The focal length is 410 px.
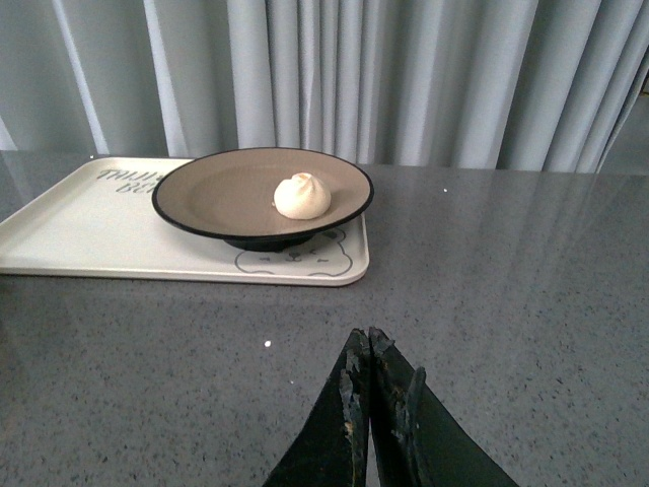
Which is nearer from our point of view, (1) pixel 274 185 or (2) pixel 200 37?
(1) pixel 274 185

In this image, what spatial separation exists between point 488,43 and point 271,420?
1.837 feet

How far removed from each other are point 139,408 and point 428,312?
227 mm

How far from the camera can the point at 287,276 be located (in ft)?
1.17

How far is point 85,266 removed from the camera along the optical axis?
0.36 m

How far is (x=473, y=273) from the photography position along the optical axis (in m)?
0.39

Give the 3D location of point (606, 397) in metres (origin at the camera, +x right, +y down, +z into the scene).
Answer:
(0.191, 0.101, 0.270)

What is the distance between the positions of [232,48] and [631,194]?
1.941 ft

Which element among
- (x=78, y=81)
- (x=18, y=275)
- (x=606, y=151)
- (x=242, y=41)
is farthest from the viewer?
(x=606, y=151)

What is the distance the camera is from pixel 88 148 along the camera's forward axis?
695 mm

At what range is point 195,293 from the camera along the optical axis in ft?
1.16

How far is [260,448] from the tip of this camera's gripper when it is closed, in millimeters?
168

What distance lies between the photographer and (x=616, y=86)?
21.63 inches

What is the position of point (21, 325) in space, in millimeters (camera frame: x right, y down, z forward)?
(-240, 61, 316)

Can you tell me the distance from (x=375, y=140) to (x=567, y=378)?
0.44m

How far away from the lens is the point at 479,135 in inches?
24.32

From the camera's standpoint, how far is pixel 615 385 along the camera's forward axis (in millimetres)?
279

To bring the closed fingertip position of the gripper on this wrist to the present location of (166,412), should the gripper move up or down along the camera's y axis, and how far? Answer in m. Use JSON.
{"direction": "down", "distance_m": 0.080}

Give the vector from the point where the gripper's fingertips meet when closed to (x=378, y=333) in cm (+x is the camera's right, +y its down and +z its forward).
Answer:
(0.5, -0.2, -0.5)

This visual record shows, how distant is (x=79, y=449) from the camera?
0.755 ft

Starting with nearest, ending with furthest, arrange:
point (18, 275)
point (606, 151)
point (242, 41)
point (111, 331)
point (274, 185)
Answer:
point (111, 331), point (18, 275), point (274, 185), point (242, 41), point (606, 151)

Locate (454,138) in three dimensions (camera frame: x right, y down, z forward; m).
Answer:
(0.209, -0.177, 0.649)

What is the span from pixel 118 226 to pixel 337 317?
280 mm

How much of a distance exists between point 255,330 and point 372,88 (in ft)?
1.33

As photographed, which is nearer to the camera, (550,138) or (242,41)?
(242,41)

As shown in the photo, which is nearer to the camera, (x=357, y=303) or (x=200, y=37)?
(x=357, y=303)

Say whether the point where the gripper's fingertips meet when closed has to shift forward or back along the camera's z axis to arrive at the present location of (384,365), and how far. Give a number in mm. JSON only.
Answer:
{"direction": "back", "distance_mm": 19}
